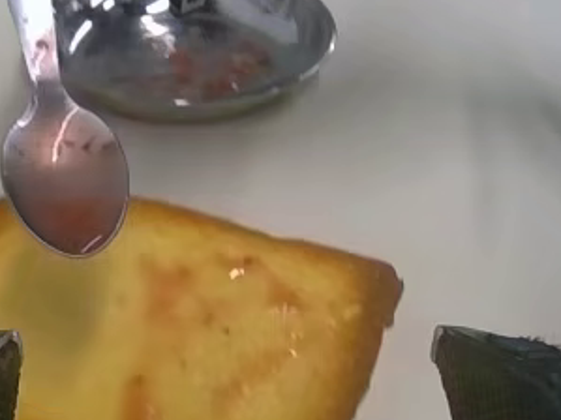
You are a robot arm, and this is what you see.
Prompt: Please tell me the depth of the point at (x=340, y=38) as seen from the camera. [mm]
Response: 386 mm.

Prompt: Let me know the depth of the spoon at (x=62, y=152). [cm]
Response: 16.9 cm.

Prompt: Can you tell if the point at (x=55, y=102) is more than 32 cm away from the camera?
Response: No.

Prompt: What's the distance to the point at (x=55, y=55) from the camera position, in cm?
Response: 17.1 cm.

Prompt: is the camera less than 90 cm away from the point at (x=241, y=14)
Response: Yes.

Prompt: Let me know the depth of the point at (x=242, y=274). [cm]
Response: 22.2 cm.

